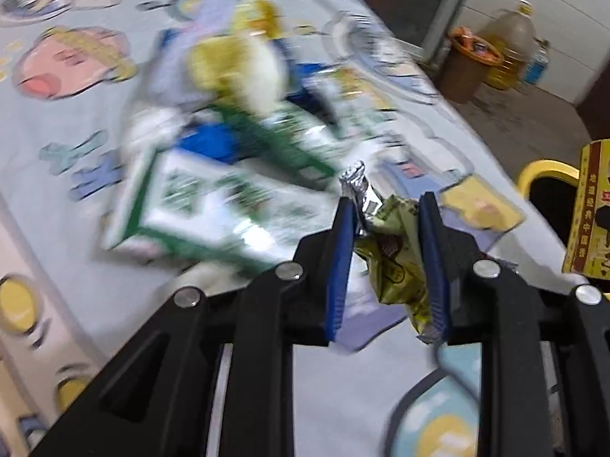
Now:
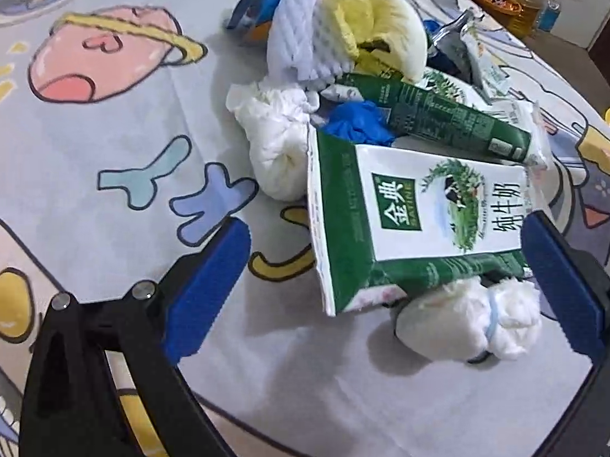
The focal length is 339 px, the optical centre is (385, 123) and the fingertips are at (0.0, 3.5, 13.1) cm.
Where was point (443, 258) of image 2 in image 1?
[207, 239]
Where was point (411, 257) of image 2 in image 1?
[175, 231]
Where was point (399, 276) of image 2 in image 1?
[159, 238]
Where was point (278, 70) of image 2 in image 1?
[152, 94]
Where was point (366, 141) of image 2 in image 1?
[201, 152]
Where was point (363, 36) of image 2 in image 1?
[218, 73]
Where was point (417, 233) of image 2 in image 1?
[190, 218]
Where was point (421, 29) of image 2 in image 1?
[275, 71]
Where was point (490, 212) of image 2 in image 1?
[277, 224]
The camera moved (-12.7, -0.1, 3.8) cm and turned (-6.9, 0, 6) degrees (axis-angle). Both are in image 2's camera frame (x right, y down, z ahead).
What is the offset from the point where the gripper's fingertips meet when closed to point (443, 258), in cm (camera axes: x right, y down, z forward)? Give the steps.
Same point in image 1: (207, 239)
Lens distortion: too large to triangulate
Estimated depth: about 14.6 cm
Right of the camera: about 2.7 cm
Down from the camera: about 6.2 cm
From the fingertips = (right, down, depth) - fingertips = (2.7, 6.2, 14.6) - (0.0, 3.5, 13.1) = (2.7, 2.7, 1.5) cm
Between the fingers? no
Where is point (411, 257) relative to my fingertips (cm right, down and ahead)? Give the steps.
Same point in image 1: (175, 231)
Lens distortion: too large to triangulate
Estimated depth: about 13.4 cm
Right of the camera: about 1.1 cm
Down from the camera: about 5.6 cm
From the fingertips = (right, down, depth) - fingertips = (1.1, 5.6, 13.4) - (0.0, 3.5, 13.1) = (1.1, 2.1, 0.3) cm
Between the fingers? no
